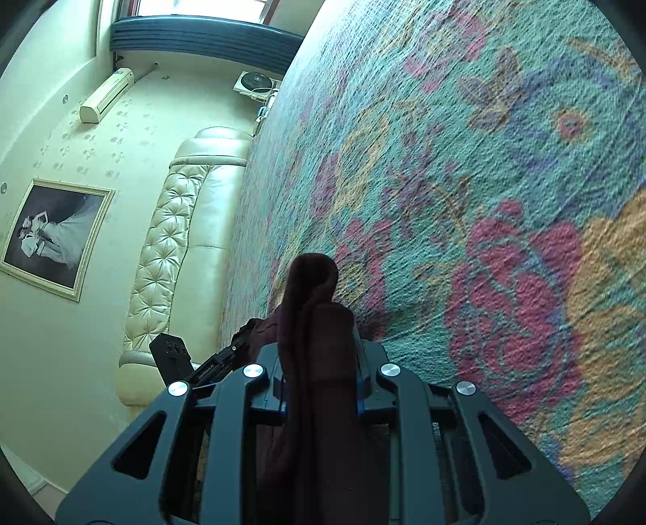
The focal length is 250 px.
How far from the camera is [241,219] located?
1.014 metres

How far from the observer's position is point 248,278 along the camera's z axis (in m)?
0.541

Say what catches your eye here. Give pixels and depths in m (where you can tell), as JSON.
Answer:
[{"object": "pants", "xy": [313, 282]}, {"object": "cream tufted headboard", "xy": [177, 250], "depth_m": 1.154}]

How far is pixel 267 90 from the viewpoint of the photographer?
1939 mm

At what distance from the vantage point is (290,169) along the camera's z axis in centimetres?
32.1

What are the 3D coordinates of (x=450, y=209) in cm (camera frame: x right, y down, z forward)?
(4.6, -1.9, 8.0)

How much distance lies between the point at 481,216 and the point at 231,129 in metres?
1.900

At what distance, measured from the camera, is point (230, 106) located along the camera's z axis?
1.961 m

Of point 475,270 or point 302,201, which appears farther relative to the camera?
point 302,201

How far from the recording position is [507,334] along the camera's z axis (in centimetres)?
5.4

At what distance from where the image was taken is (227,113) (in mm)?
1908

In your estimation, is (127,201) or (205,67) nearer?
(127,201)

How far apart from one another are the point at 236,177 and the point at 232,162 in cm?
12.9

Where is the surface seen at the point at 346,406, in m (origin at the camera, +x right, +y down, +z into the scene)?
(0.008, 0.047, 0.071)

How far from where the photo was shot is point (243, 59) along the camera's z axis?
1.864 meters

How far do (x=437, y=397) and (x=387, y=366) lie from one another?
0.022m

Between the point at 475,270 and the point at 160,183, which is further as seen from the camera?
the point at 160,183

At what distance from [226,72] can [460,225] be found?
10.099ft
